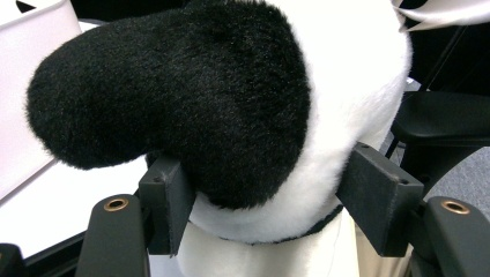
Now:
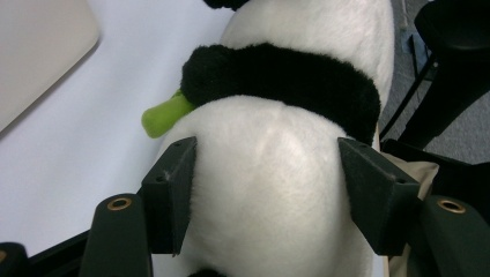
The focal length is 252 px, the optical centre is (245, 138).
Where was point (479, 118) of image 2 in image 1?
[459, 186]
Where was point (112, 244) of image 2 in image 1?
on the gripper
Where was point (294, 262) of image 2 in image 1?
out of view
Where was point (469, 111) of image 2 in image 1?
[450, 179]
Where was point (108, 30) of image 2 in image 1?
hidden
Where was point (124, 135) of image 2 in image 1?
hidden
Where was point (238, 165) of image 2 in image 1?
[218, 247]
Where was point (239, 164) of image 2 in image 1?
[219, 246]
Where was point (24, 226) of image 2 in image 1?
out of view
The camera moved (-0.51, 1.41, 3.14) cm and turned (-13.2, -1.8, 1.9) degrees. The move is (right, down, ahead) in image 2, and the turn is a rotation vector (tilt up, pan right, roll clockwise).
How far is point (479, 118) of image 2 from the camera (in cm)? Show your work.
Same point in image 1: (459, 186)
Lens distortion: small
With the camera's turn undone = (459, 186) rotated by (13.2, 1.8, -1.9) degrees = (470, 121)
Disparity in x = 470 - 479 = -9 px, too small to triangulate
Depth by eye ≈ 110.9 cm
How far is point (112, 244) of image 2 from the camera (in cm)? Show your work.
Same point in image 1: it moves with the camera, so can't triangulate
Depth by eye ≈ 5.3 cm
